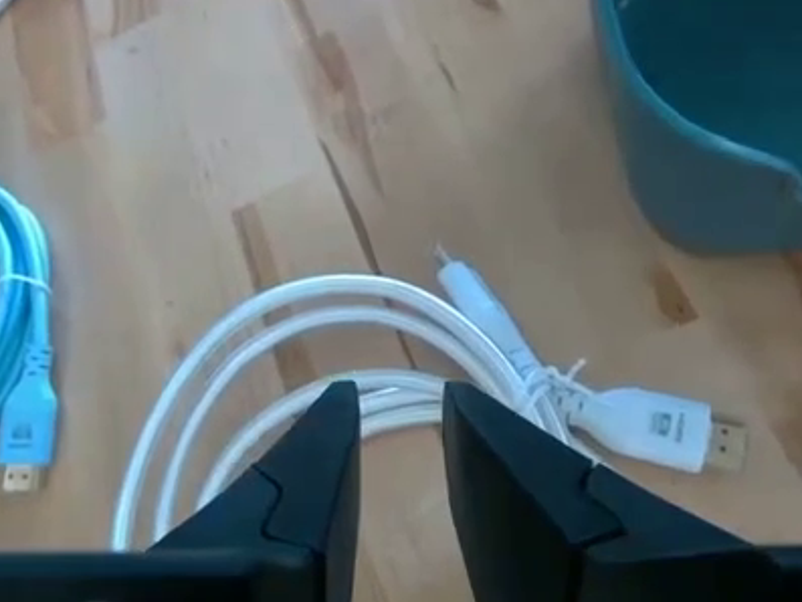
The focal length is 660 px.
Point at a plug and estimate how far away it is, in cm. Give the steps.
Pixel: (25, 433)
Opposite edges: (22, 490), (31, 349)
Span in pixels = √((31 − 22)² + (490 − 349)²) = 141 px
Real span ≈ 5.3 cm
Distance from the camera = focal length × real span ÷ span in pixels = 660 × 5.3 ÷ 141 = 24.8 cm
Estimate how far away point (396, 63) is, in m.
0.268
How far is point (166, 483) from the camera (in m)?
0.228
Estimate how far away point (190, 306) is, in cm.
25.5
